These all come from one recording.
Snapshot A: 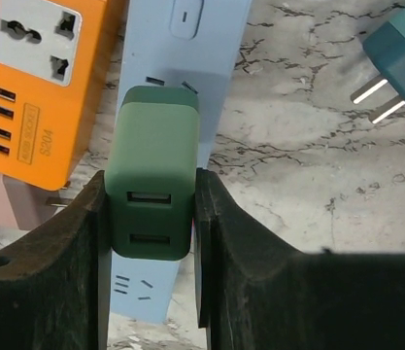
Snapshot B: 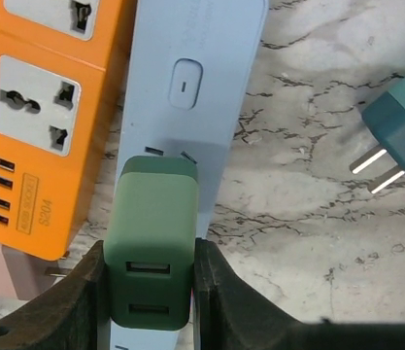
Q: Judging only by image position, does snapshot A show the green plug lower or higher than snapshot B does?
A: Higher.
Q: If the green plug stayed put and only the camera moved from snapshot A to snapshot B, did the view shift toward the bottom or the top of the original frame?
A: The top.
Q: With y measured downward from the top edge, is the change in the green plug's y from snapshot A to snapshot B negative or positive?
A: Positive.
